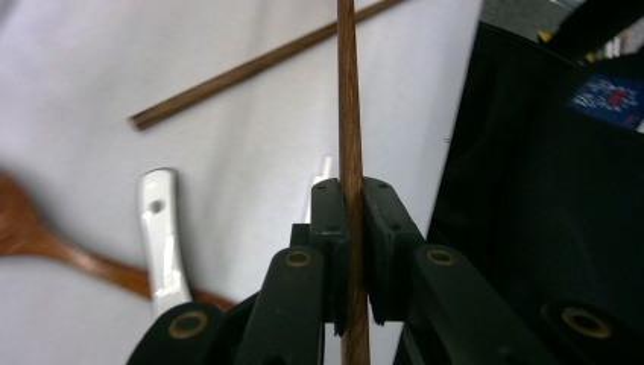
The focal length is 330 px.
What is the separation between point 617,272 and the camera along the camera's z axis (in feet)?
0.640

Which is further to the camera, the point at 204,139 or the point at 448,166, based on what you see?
the point at 448,166

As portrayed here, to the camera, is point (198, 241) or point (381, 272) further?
point (198, 241)

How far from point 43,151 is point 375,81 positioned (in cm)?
17.5

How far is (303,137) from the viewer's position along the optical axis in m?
0.181

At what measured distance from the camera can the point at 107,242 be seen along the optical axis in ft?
0.508

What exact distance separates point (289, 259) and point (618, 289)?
0.222m

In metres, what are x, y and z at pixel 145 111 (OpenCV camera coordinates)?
(-0.088, -0.035, 0.163)

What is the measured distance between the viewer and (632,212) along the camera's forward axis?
0.202m

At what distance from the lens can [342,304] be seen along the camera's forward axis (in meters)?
0.078

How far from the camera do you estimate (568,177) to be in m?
0.224

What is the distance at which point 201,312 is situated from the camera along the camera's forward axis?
0.192 feet

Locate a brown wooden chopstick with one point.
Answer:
(350,114)

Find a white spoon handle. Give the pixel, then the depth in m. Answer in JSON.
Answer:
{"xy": [161, 228], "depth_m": 0.149}

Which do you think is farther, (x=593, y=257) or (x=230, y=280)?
(x=593, y=257)

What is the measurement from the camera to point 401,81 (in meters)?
0.199

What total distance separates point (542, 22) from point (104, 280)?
1311 millimetres

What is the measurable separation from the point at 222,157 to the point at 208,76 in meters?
0.045

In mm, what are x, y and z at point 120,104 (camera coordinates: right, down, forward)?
(-102, -40, 165)
